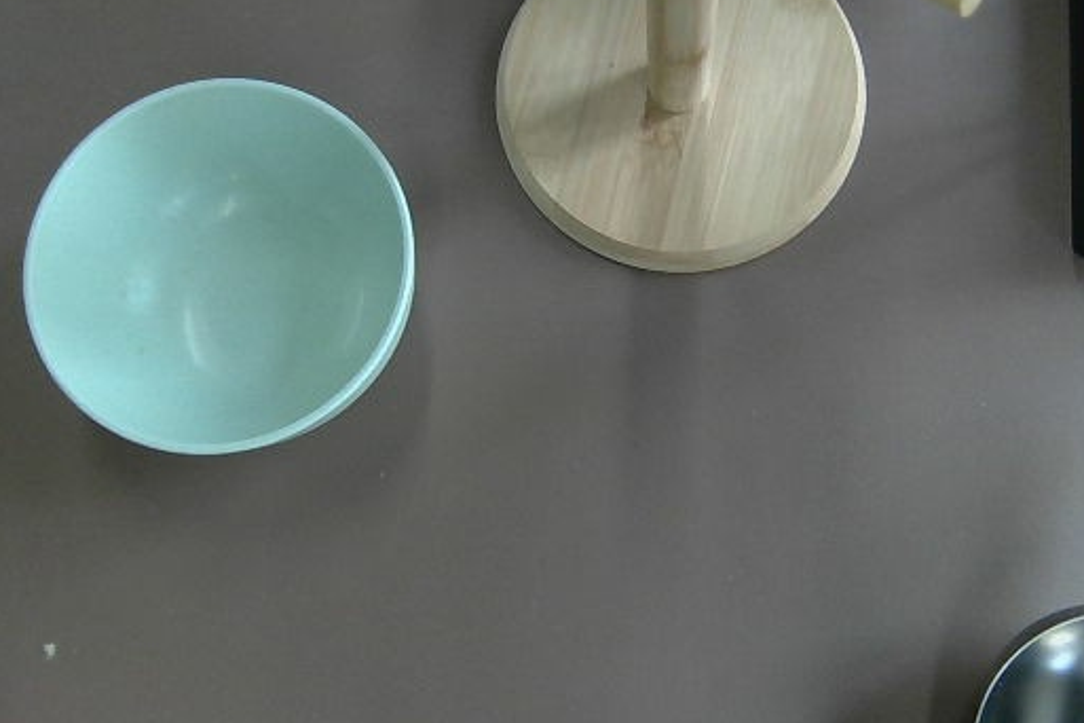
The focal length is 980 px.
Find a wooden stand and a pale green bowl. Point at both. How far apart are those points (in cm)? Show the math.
Wooden stand: at (683, 68), depth ≈ 35.9 cm
Pale green bowl: at (218, 263), depth ≈ 38.4 cm
Gap across the image ≈ 19.4 cm
Depth gap = 38.4 - 35.9 = 2.5 cm
Straight-line distance = √(gap across the image² + depth gap²) = √(19.4² + 2.5²) = 19.6 cm
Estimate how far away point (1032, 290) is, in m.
0.391
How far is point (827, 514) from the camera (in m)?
0.376
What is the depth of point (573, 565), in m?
0.374
